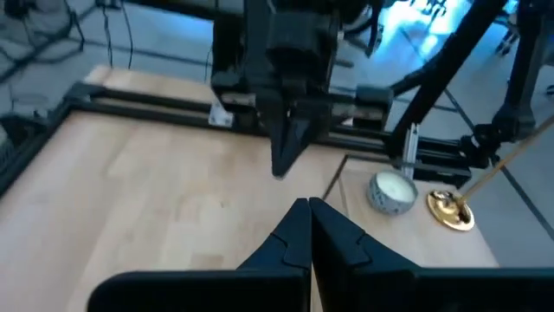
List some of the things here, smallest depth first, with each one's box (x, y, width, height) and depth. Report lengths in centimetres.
1. patterned ceramic bowl: [367, 171, 51, 44]; 36.0 cm
2. gold incense holder: [427, 191, 48, 40]; 39.5 cm

